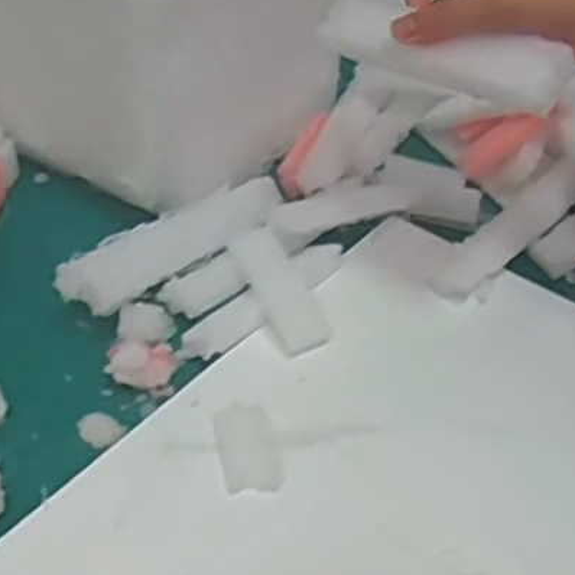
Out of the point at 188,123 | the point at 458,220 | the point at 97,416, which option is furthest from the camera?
the point at 458,220

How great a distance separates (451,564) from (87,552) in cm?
17.2

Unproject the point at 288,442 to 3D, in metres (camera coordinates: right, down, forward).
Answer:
(0.001, 0.082, 0.490)

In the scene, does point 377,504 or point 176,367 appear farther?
point 176,367

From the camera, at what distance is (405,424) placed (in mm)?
500

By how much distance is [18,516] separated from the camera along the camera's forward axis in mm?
465

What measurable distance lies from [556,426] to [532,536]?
7.7cm

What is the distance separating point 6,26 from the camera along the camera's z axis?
0.581 metres

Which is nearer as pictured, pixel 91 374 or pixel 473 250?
pixel 91 374

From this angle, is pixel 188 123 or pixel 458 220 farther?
pixel 458 220

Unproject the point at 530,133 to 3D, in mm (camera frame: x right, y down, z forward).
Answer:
(180, -113, 659)

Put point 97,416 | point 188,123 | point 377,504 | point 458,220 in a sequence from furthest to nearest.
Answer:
1. point 458,220
2. point 188,123
3. point 97,416
4. point 377,504

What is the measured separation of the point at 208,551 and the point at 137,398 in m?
0.112

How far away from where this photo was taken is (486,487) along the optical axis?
47.4 cm

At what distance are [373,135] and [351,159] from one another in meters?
0.041

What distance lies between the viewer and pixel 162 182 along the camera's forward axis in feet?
1.986

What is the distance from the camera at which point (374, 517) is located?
1.500 feet

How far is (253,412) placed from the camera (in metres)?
0.505

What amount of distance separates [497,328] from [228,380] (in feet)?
0.552

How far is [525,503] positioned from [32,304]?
32.1cm

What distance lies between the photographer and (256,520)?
0.458 meters

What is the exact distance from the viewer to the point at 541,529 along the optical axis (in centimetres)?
46.0

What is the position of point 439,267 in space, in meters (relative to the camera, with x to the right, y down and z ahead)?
(0.099, -0.013, 0.590)
